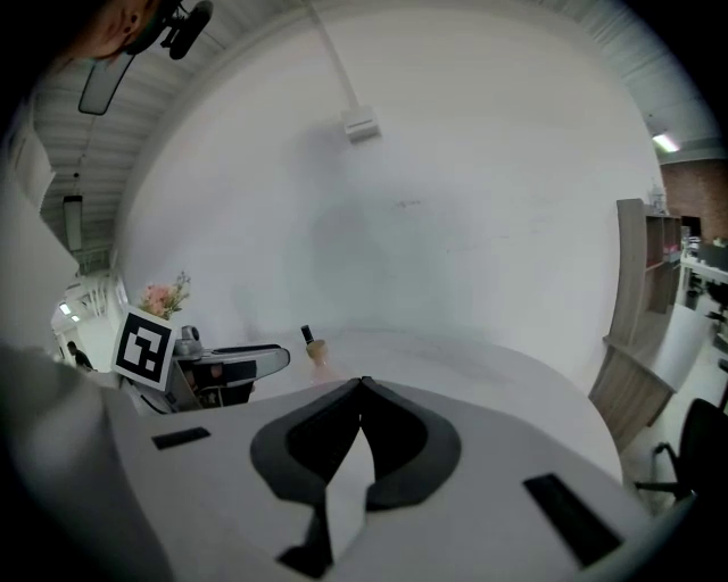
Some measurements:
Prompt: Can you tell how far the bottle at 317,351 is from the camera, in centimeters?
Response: Around 23.9 centimeters.

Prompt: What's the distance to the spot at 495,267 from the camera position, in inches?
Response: The camera is 16.3 inches from the spot at 495,267.

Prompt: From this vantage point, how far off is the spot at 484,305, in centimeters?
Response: Approximately 44.6 centimeters.

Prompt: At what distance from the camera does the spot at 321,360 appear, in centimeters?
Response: 24.1 centimeters from the camera.

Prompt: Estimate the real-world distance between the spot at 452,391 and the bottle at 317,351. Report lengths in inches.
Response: Best guess: 8.2 inches.

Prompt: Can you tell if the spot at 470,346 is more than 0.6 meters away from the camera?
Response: no

